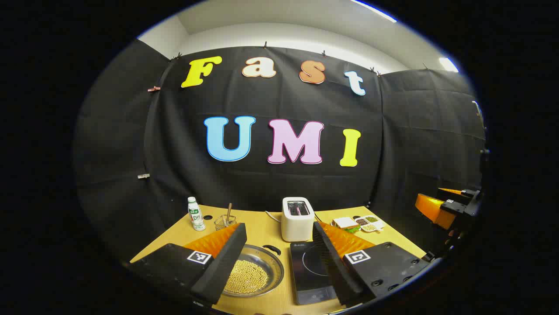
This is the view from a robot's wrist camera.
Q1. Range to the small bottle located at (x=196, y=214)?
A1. 19.7 inches.

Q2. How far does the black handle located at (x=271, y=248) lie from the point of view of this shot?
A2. 18.5 inches.

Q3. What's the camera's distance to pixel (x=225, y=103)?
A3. 31.4 inches.

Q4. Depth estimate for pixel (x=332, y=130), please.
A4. 35.2 inches.

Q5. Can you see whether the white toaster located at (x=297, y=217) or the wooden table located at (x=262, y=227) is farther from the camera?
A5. The wooden table.

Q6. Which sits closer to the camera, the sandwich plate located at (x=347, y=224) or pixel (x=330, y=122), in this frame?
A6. The sandwich plate located at (x=347, y=224).

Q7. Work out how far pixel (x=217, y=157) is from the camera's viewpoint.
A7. 32.7 inches.

